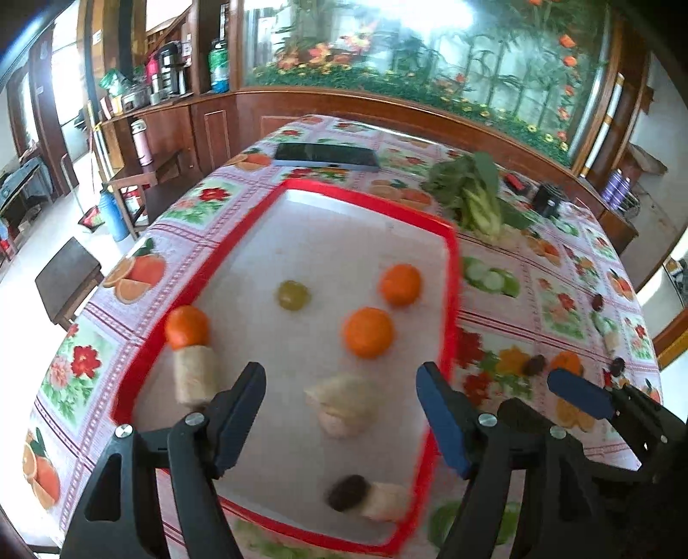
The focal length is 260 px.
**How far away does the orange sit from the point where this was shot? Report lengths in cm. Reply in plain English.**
The photo places the orange at a depth of 15.7 centimeters.

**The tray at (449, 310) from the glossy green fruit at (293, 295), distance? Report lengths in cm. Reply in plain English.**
Between the tray and the glossy green fruit at (293, 295), the distance is 12.7 centimeters.

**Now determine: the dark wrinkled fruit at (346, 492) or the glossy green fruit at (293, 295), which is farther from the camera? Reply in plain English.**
Given the dark wrinkled fruit at (346, 492) and the glossy green fruit at (293, 295), the farther one from the lens is the glossy green fruit.

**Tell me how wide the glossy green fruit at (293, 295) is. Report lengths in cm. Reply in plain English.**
The glossy green fruit at (293, 295) measures 2.4 centimeters across.

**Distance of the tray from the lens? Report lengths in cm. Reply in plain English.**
The z-distance from the camera to the tray is 20.4 centimeters.

